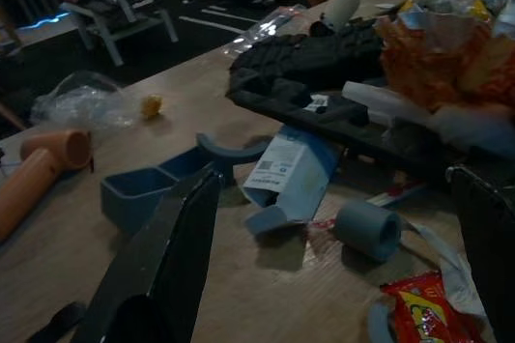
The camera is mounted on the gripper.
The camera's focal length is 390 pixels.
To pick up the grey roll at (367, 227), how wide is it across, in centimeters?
3.9 centimeters
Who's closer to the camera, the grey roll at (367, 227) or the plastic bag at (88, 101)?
the grey roll
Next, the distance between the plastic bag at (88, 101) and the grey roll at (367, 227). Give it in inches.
14.5 inches
